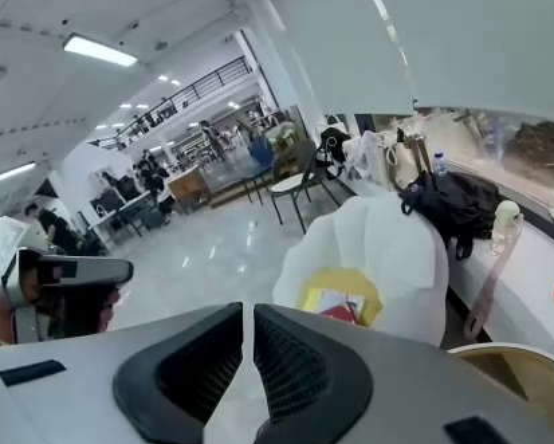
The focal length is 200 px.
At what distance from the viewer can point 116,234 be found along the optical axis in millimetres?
3973

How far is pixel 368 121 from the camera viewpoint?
5.117ft

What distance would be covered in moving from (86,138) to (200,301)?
466.0 centimetres

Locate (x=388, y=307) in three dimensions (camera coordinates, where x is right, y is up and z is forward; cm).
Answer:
(35.9, -27.6, 60.1)

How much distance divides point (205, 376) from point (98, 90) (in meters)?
4.451

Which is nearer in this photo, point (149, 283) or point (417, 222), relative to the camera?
point (417, 222)

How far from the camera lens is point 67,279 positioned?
149 millimetres

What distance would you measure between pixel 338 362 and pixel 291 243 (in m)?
1.696

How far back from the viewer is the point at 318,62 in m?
1.577

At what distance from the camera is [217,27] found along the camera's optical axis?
2381 mm

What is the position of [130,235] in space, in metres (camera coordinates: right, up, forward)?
(-3.443, -0.373, 4.084)

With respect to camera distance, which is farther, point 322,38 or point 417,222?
point 322,38

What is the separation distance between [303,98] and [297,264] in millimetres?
2131

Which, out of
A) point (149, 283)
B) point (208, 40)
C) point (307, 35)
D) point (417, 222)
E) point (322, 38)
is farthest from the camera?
point (208, 40)

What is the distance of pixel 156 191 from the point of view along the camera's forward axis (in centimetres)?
385.0

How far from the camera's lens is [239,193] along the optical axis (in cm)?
337.1

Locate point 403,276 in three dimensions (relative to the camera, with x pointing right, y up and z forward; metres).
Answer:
(0.382, -0.168, 0.570)

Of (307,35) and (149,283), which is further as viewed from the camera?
(149,283)

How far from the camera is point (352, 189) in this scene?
1740 millimetres

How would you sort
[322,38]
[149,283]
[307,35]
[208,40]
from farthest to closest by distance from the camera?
[208,40], [149,283], [307,35], [322,38]

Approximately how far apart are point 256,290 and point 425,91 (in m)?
1.533

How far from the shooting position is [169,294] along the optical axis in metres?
1.842

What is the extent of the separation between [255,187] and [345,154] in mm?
1786
